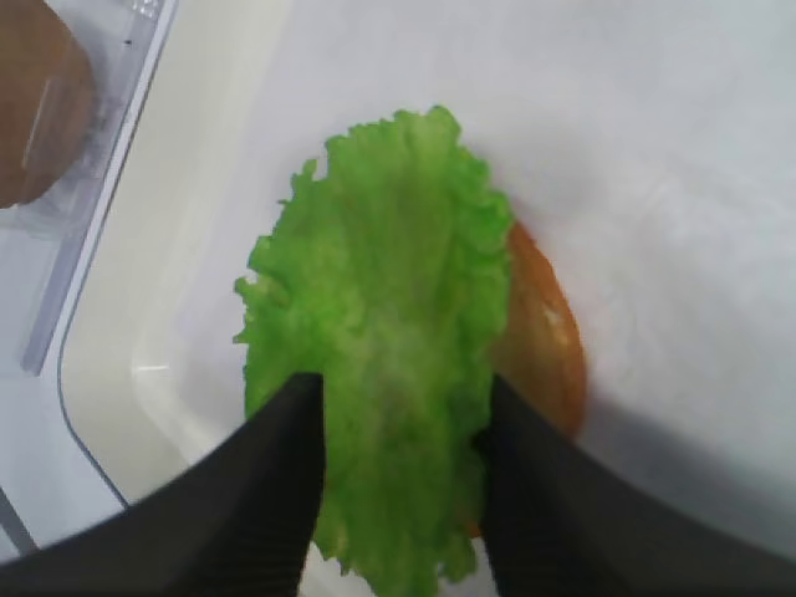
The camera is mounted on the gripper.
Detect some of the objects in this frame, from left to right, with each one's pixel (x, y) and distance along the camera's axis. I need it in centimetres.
1. clear plastic container: [41, 240], 29.4 cm
2. brown round bun: [47, 82], 24.2 cm
3. brown round bun: [540, 355], 13.6 cm
4. white tray: [648, 149], 14.0 cm

